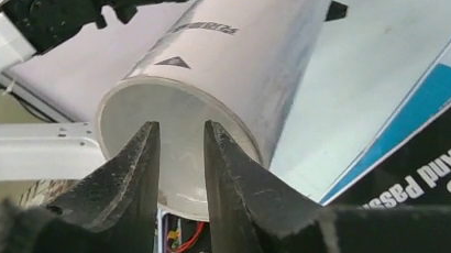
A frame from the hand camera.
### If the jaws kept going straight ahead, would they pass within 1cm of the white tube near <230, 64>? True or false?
false

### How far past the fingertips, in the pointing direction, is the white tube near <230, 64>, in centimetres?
~1.6cm

